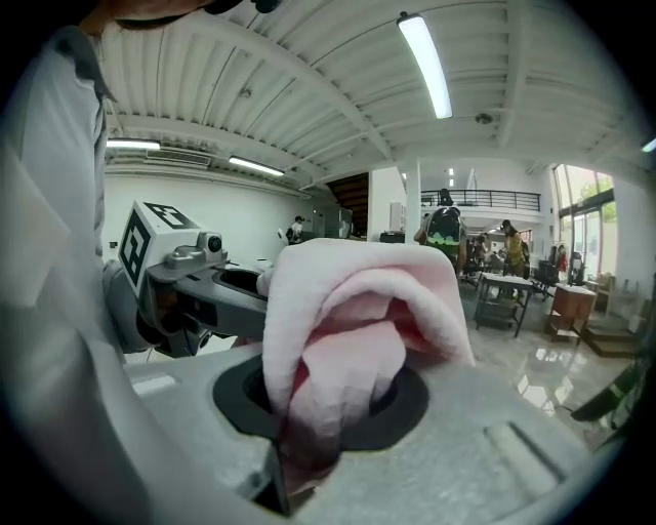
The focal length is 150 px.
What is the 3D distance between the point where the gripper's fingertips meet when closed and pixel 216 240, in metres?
0.151

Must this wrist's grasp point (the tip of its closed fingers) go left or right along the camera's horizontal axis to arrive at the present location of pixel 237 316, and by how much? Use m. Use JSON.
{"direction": "left", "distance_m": 0.054}

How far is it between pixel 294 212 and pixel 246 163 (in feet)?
8.503

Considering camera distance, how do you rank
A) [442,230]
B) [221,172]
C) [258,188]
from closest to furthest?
1. [442,230]
2. [221,172]
3. [258,188]

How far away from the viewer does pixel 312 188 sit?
4.366 m

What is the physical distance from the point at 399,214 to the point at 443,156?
1923 millimetres

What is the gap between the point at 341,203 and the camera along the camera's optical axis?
450.7 cm

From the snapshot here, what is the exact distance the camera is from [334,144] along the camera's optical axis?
2.124 meters

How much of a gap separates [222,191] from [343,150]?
2986mm

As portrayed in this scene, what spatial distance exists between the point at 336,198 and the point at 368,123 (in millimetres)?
2662

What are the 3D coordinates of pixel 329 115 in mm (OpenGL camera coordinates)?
(79, 1999, -1696)

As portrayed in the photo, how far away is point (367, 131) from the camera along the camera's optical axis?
1735 mm

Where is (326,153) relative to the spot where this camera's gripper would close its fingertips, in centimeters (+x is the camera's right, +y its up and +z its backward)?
(6.0, 218.5, -266.3)

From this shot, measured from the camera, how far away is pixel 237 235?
3.713 m

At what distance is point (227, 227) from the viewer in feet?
11.471

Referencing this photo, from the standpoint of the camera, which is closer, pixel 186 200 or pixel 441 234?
pixel 441 234

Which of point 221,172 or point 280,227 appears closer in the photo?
point 221,172

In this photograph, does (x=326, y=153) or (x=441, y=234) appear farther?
(x=326, y=153)

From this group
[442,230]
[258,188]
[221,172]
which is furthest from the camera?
[258,188]

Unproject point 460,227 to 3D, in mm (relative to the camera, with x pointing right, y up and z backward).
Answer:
(1256, 295, -1138)

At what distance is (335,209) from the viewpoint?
3.749 meters

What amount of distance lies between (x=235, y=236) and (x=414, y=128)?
435.9 cm

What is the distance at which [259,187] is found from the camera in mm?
3676

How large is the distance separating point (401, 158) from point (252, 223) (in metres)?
3.806

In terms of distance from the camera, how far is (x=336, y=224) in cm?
375.2

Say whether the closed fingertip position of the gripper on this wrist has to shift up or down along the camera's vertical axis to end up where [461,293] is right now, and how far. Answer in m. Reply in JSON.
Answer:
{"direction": "down", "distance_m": 0.569}

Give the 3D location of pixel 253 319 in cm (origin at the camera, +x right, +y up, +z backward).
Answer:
(-4.8, -4.2, -9.8)
